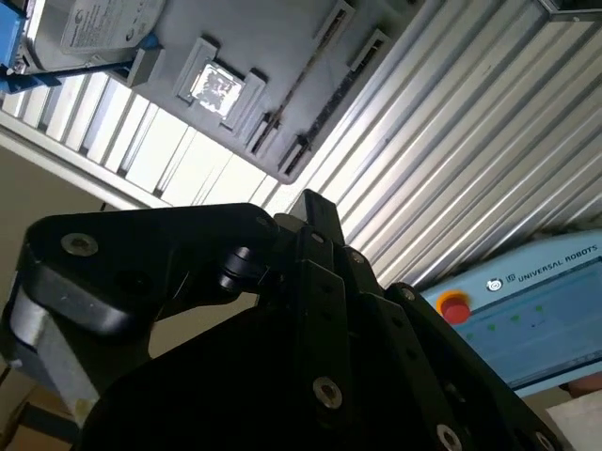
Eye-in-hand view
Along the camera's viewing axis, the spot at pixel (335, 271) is 122 mm out.
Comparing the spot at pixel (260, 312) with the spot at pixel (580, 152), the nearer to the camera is the spot at pixel (260, 312).
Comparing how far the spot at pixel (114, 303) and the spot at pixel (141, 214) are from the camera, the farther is the spot at pixel (141, 214).
